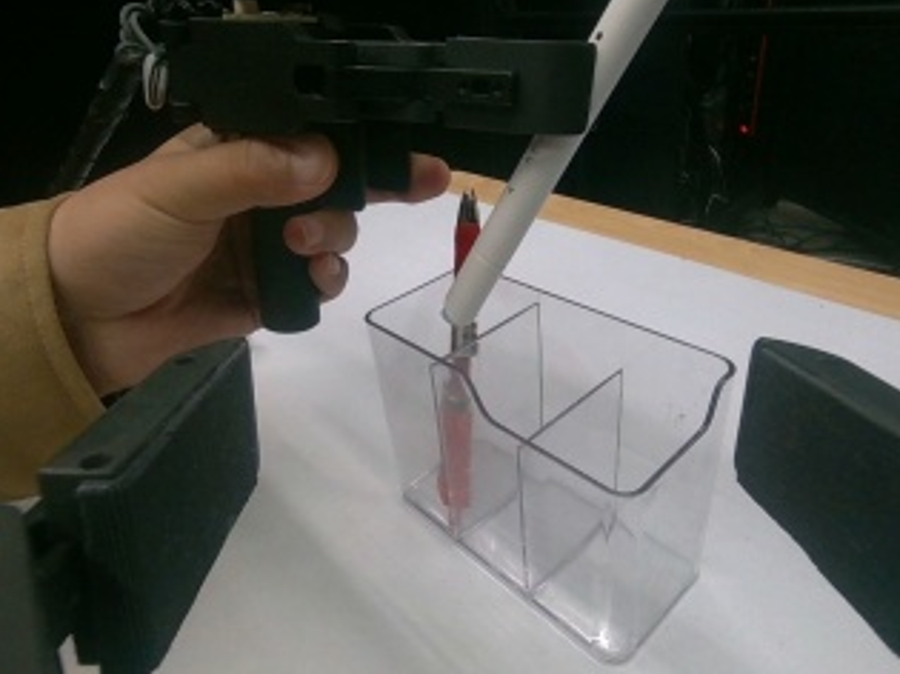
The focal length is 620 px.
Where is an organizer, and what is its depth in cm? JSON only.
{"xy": [555, 421], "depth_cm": 21.5}
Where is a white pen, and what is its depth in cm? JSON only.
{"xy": [610, 41], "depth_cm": 16.3}
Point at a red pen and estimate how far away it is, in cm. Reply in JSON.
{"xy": [455, 481], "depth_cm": 24.7}
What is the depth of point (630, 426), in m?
0.244
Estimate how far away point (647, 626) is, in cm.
22.1
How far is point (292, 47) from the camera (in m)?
0.166
